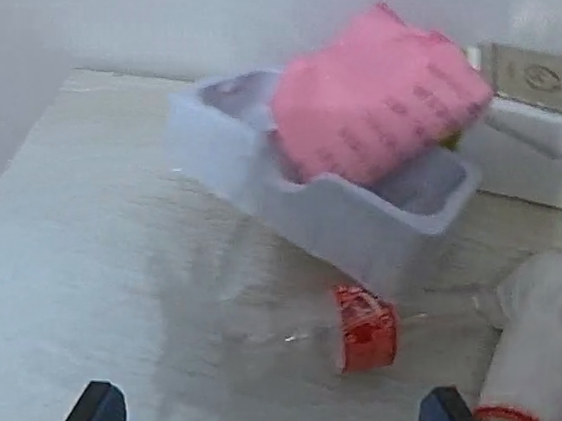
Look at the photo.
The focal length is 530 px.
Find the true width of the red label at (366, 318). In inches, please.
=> 0.7 in
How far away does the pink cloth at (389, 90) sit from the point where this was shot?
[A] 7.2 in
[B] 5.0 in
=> A
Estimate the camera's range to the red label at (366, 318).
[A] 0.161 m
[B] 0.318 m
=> A
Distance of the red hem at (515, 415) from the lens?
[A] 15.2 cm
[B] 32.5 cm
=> A
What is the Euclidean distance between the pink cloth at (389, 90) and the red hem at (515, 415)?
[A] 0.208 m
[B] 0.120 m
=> B
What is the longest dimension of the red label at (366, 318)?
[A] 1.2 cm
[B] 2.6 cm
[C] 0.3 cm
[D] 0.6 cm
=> B
